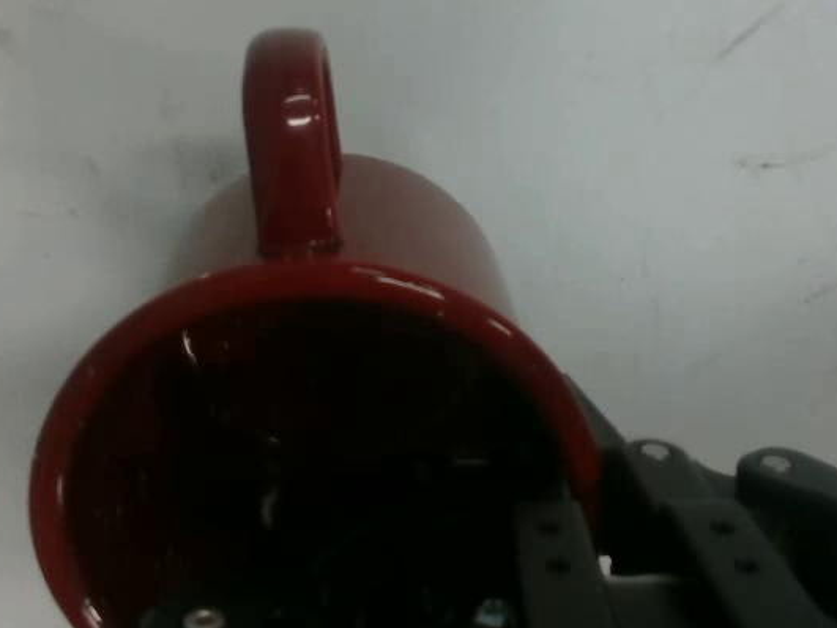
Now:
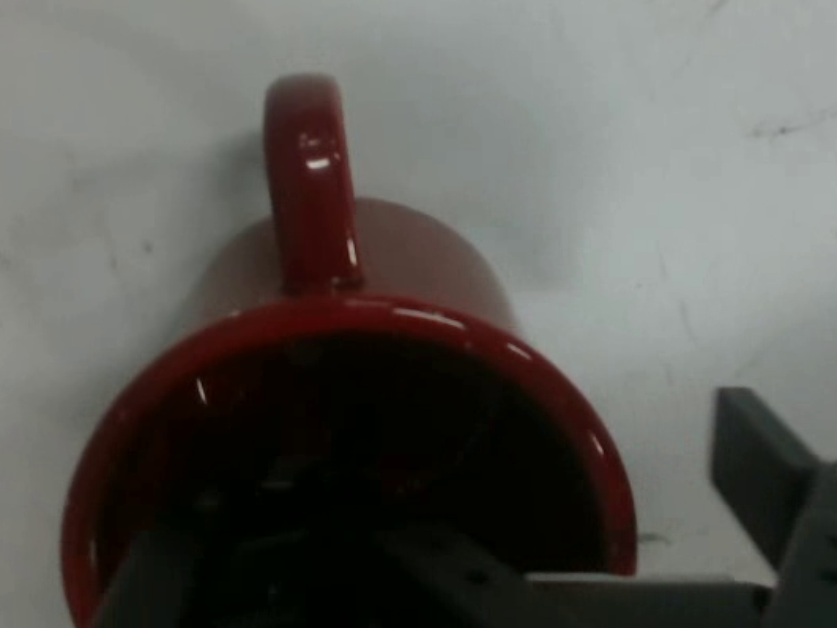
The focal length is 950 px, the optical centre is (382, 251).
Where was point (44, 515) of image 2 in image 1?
hidden
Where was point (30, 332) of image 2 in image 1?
[105, 231]
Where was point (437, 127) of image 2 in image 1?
[474, 114]
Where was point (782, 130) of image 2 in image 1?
[765, 164]
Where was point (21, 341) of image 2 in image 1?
[96, 238]
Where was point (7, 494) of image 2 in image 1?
[59, 367]
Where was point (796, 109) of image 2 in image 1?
[780, 149]
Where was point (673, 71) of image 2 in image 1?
[680, 100]
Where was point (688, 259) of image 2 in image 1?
[668, 262]
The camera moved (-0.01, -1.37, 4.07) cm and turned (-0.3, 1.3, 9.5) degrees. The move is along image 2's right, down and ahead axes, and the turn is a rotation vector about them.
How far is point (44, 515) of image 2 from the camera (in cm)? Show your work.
In image 1: hidden, so can't triangulate
Estimated depth: about 25.6 cm
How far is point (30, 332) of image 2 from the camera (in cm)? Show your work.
In image 1: (105, 231)
Lens distortion: small
With the camera's turn undone = (105, 231) rotated by (0.3, -1.3, -9.5) degrees = (82, 274)
Parallax in y = 274 - 332 = -58 px
Pixels from centre = 274 - 251 = 23 px
Depth = (focal length * move down - pixels from centre * move ahead) / parallax = (950 * (-1.37) - 23 * 4.07) / (-58) = (-1301.5 - 93.61) / (-58) = -1395.11 / (-58) = 24.1 cm
